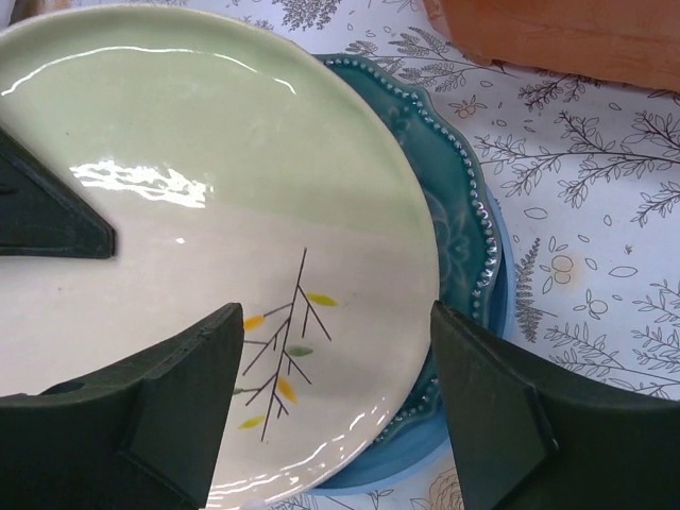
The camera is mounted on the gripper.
> depth of the spot at column 20, row 221
14.4 cm.
> Could you estimate how far the spot at column 581, row 185 is from the camera?
19.5 cm.
> Calculate the distance from the spot at column 292, row 351 to the spot at column 581, row 185.
15.3 cm.
> how far away is the spot at column 56, row 60 from the camera in this shot
14.6 cm.
> From this vantage point, how far off is the spot at column 336, row 429?
17.3 cm.
